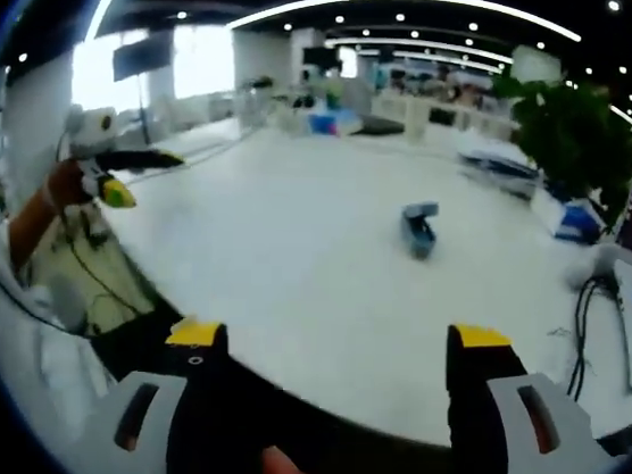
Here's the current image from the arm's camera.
Which is closer to where the photo was taken from, pixel (194,249) or pixel (166,85)?
1: pixel (166,85)
2: pixel (194,249)
-> 2
From this vantage point, how far off is pixel (321,231)?
1: 0.55 m
2: 0.15 m
3: 0.29 m
4: 1.07 m
-> 3
Between pixel (192,56) and pixel (166,85), what's the distance?
1: 0.83 m
2: 1.73 m
-> 1
Depth to pixel (284,57), please.
1: 4.91 m
2: 2.30 m
-> 1
How far away does pixel (423,324) sit from the point where this was shot?
1: 0.18 m
2: 0.37 m
-> 1
distance camera pixel (192,56)
1: 1.66 m
2: 0.85 m
3: 3.26 m
4: 0.43 m
-> 3
Is the camera more than 7 m away from pixel (401,41)?
1: No
2: Yes
-> 1
